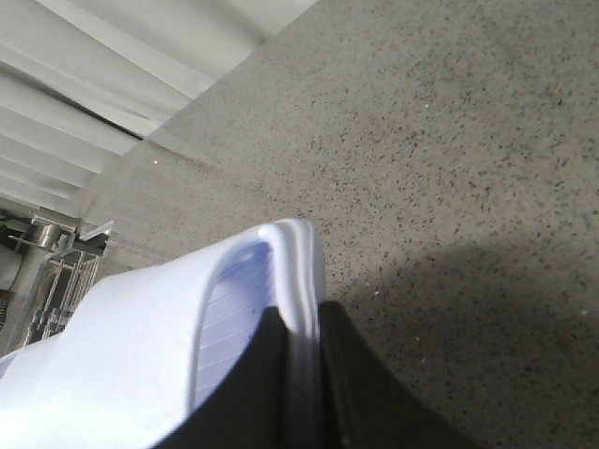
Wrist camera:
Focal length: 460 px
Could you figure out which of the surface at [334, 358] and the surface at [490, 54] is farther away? The surface at [490, 54].
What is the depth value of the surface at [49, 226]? Approx. 1.04 m.
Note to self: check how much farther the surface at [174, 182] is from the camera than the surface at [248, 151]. Approx. 0.16 m.
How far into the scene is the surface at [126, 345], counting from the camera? Approx. 0.16 m.
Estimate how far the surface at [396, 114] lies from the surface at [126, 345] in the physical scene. Approx. 0.26 m.
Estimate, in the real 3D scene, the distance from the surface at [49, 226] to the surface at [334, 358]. Approx. 1.10 m.
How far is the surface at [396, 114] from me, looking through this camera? Approx. 0.35 m.
